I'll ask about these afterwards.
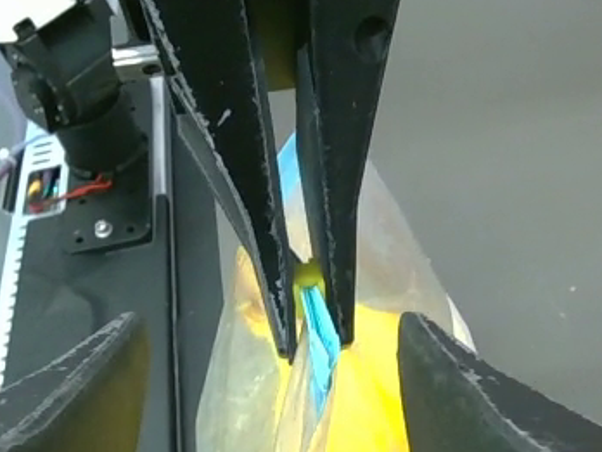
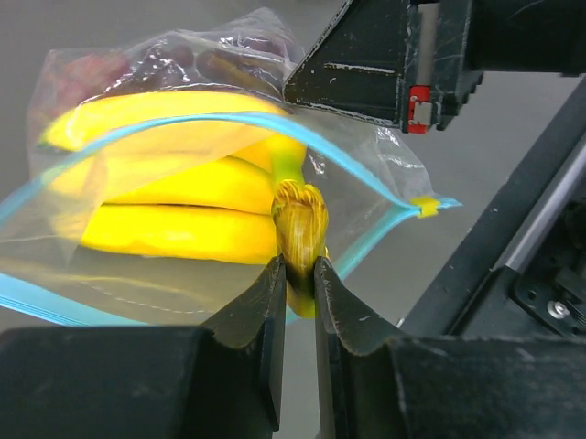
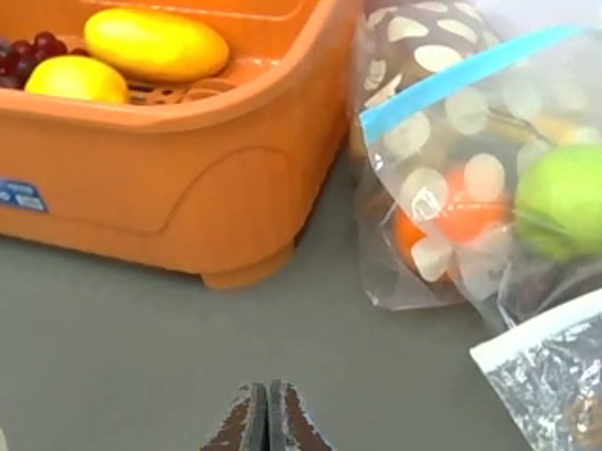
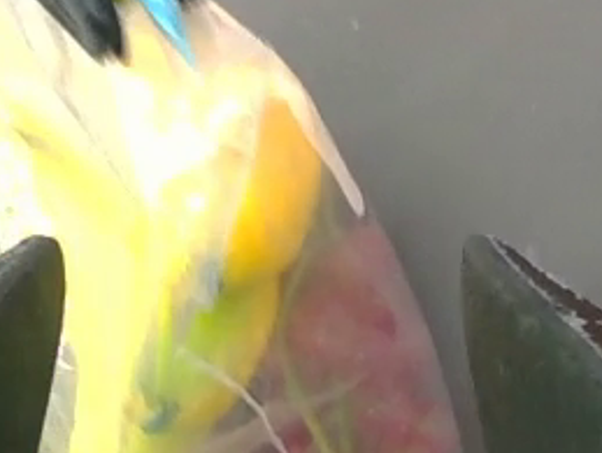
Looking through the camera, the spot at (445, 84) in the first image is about 57 cm away.
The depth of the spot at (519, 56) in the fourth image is 39 cm.
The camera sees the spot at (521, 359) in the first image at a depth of 41 cm.
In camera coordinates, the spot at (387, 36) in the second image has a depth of 16 cm.
